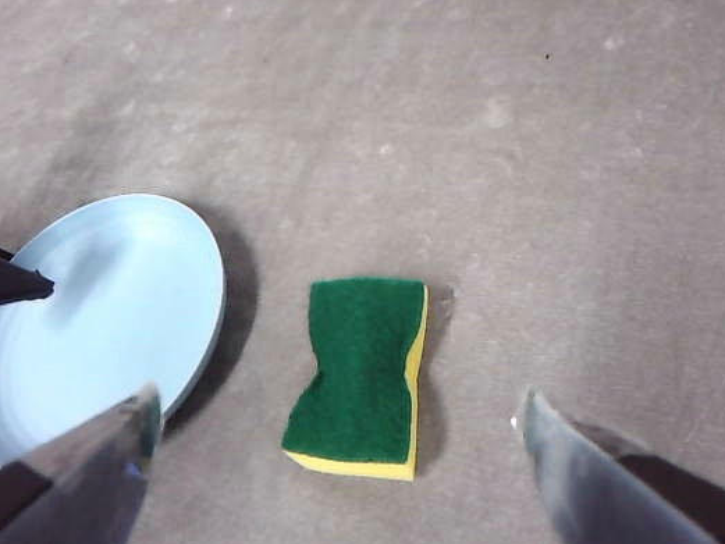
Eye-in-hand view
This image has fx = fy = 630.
How far does the TCP still need to travel forward to reach the level of the sponge in inches? Roughly is fine. Number only.
=> 7
For this frame, decide whether the end effector is aligned with the sponge to within 2 in.
=> nope
